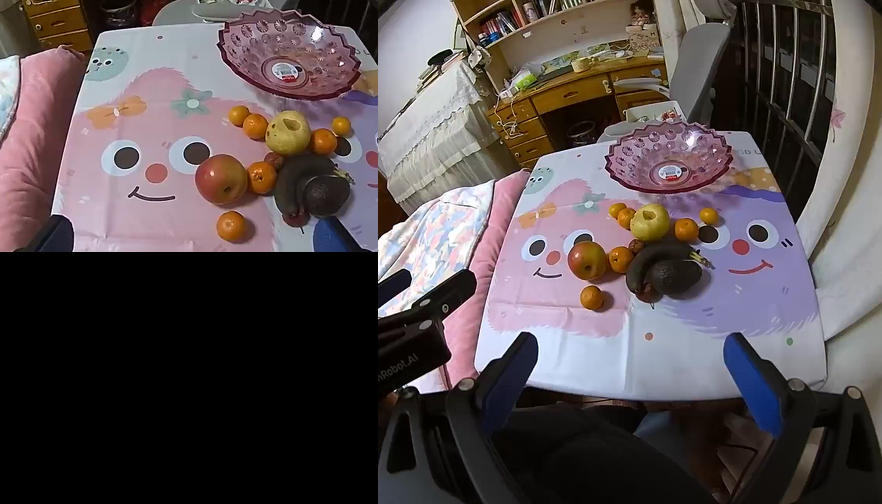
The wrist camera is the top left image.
the lone little orange at pixel [232, 227] how wide
In mm, please.
I'd say 42 millimeters.

Please estimate how far the lone little orange at pixel [232, 227] lies from the dark avocado at pixel [325, 195]. In mm, please.
~132 millimeters

Please compare the pink bowl at pixel [290, 54] and the dark avocado at pixel [325, 195] and say which is nearer to the camera.
Closer: the dark avocado

